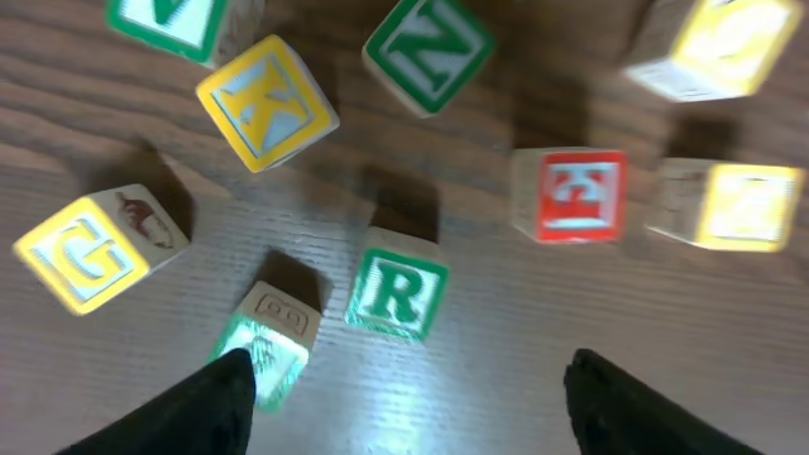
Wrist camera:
If I stand where the camera is, which way do I move my hand to go from the yellow-framed cube @ x=262, y=99 to the green block @ x=402, y=273, left or right?
=> Right
Between the claim that the green block @ x=402, y=273 is further left than the red-faced block @ x=569, y=181 and the claim that the red-faced block @ x=569, y=181 is further left than the green block @ x=402, y=273, which is correct, the second claim or the first claim?
=> The first claim
Would pulling the red-faced block @ x=569, y=181 to the left bring it closer to the centre of the photo?
=> Yes
With 12 o'clock as straight ahead, which is closer to the direction of the yellow-framed cube @ x=262, y=99 for a viewer at the camera looking where it looks: 9 o'clock or 3 o'clock?
=> 9 o'clock
